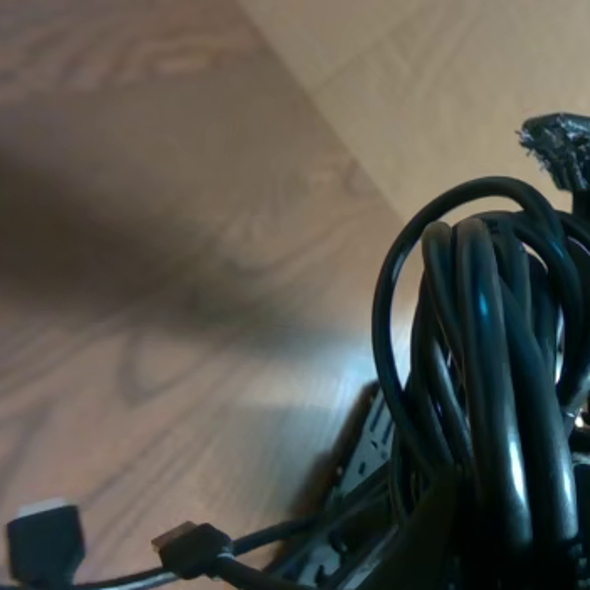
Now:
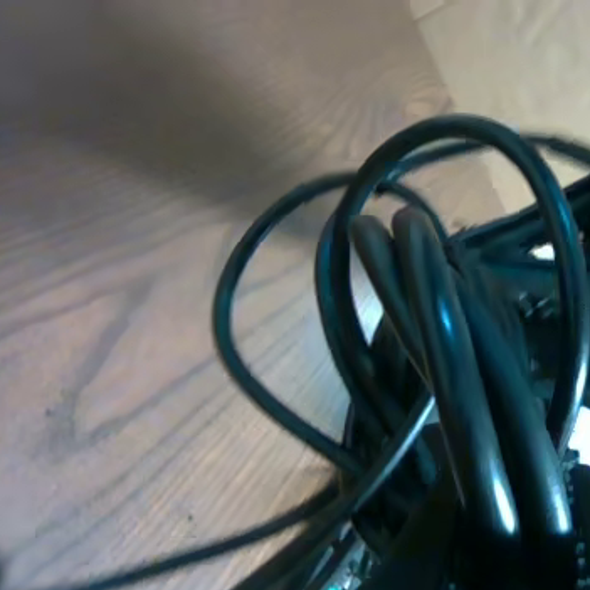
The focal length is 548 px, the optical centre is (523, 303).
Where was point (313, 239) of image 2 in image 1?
[219, 330]
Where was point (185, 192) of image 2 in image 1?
[76, 309]
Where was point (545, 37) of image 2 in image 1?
[434, 90]
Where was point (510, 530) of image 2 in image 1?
moved
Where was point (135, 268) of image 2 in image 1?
[27, 396]
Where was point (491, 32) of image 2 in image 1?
[382, 93]
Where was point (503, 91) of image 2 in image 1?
[404, 146]
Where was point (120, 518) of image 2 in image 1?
out of view
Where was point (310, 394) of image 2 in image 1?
[238, 482]
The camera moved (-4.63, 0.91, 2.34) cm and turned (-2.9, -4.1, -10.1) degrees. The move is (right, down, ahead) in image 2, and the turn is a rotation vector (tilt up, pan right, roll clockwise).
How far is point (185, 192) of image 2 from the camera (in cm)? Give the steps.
In image 1: (76, 309)
Lens distortion: too large to triangulate
Depth by eye ~ 37.8 cm
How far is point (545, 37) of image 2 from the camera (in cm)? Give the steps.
In image 1: (434, 90)
Lens distortion: small
Without the rotation = (434, 90) rotated by (2.9, 4.1, 10.1) degrees = (514, 50)
Disparity in x = 514 - 545 = -31 px
Pixels from centre = 514 - 523 = -9 px
Depth = (focal length * move right - pixels from centre * move ahead) / disparity = (548 * (-4.63) - (-9) * 2.34) / (-31) = (-2537.24 - (-21.06)) / (-31) = -2516.18 / (-31) = 81.2 cm
